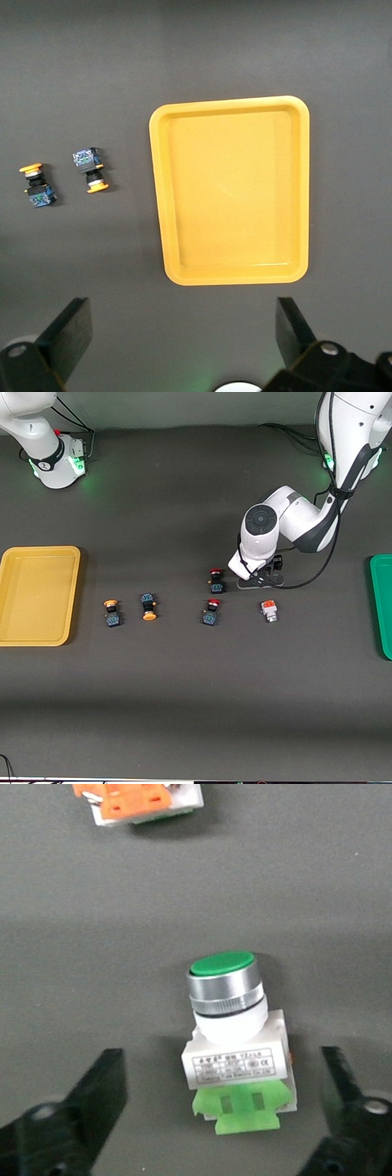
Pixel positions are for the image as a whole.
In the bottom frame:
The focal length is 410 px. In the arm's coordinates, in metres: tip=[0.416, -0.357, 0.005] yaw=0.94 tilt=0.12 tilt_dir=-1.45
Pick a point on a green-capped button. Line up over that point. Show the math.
Green-capped button: at (228, 1058)
Spot straight below the gripper: (223, 1081)
Error right in the image ≈ 0.005 m
Error up in the image ≈ 0.017 m
Image right, in the arm's axes = (cos(yaw), sin(yaw)) = (cos(0.94), sin(0.94)) = (0.590, 0.808)
Image up, in the arm's axes = (-sin(yaw), cos(yaw)) = (-0.808, 0.590)
Move = error right × image right + error up × image up = 0.005 × (0.590, 0.808) + 0.017 × (-0.808, 0.590) = (-0.011, 0.014) m
Goal = tip + move = (0.416, -0.357) + (-0.011, 0.014) = (0.405, -0.343) m
Distance to move = √((-0.011)² + 0.014²) = 0.018 m
Already lined up (within 0.02 m)? 0.018 < 0.02, so yes
